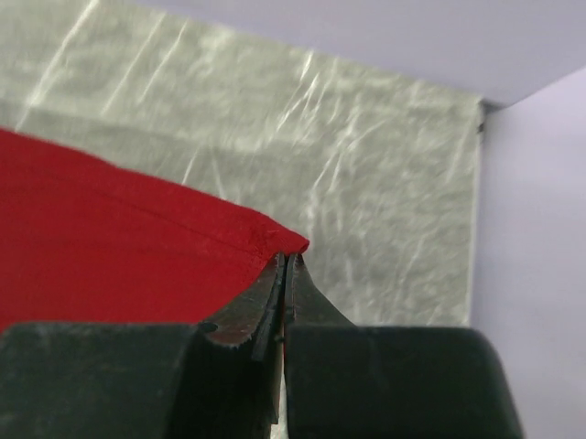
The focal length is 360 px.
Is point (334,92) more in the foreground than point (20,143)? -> Nope
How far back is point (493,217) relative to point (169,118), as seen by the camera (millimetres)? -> Approx. 66 mm
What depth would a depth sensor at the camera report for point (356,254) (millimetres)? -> Approx. 286 mm
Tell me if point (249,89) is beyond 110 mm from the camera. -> Yep
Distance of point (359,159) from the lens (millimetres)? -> Approx. 295 mm
